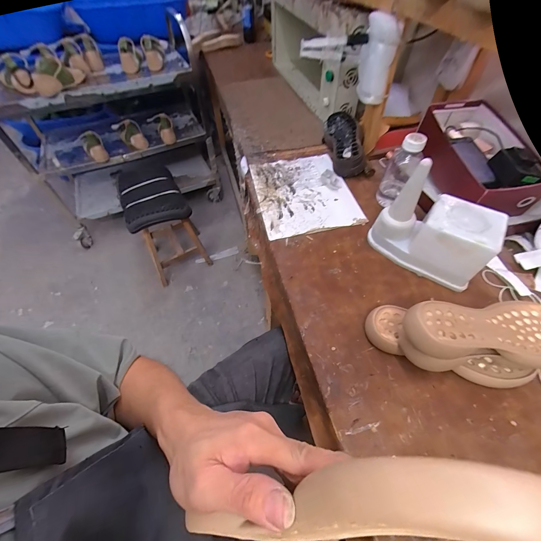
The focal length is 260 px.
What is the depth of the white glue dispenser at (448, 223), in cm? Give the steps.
Edge pixels: (395, 199), (486, 265)
Actual span ~ 20.9 cm
Span in the image = sqrt((486 - 395)**2 + (265 - 199)**2) = 112 px
Depth = focal length * actual span / span in the image = 260 * 20.9 / 112 = 48.5 cm
